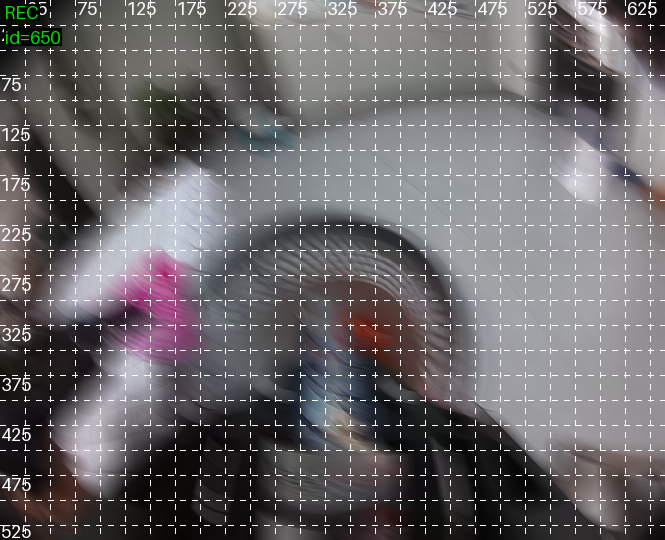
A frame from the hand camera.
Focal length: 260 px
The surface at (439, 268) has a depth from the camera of 0.182 m.
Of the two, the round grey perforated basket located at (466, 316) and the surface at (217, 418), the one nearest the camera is the surface at (217, 418).
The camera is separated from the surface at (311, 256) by 0.282 m.
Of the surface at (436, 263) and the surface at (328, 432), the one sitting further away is the surface at (328, 432).
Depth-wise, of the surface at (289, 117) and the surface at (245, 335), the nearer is the surface at (245, 335).
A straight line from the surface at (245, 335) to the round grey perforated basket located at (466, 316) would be 0.247 m long.
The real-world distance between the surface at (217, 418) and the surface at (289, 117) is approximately 1.818 m.
